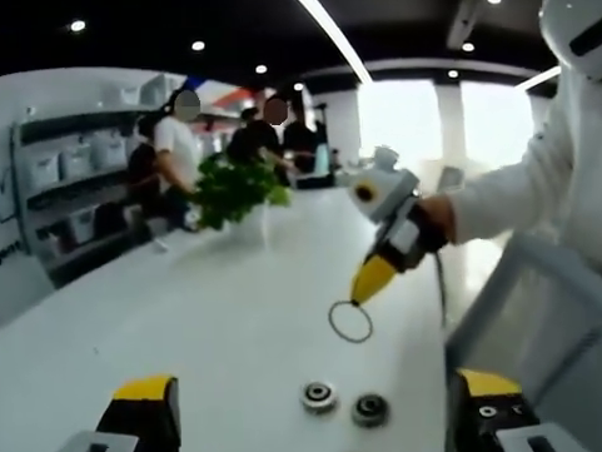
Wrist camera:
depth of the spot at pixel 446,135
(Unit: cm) 456.3 cm
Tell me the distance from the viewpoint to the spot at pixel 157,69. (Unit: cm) 251.4 cm
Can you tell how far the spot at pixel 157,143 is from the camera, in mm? 1398 mm
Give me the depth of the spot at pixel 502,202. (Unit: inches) 10.9 in
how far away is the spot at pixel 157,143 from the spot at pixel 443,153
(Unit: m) 5.032 m
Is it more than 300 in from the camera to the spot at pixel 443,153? no
